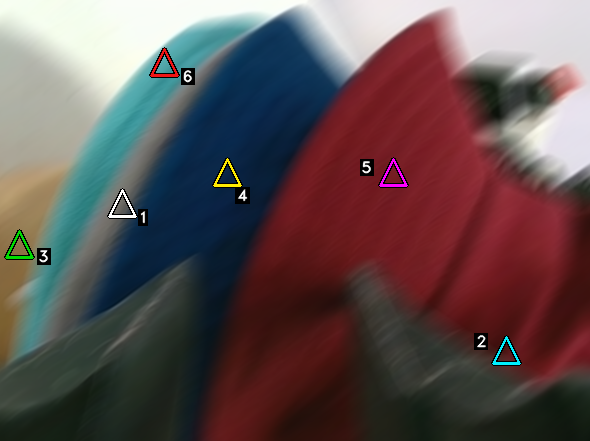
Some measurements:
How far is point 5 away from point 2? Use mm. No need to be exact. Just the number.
57
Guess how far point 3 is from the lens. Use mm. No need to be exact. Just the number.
261
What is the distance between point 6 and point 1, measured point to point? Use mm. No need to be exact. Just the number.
48
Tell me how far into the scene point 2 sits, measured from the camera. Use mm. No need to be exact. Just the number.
168
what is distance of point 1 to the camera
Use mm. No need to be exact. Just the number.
147
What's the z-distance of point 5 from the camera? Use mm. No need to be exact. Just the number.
164
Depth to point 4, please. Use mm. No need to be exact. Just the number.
161
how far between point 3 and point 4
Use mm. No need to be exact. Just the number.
142
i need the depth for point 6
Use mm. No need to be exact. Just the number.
172
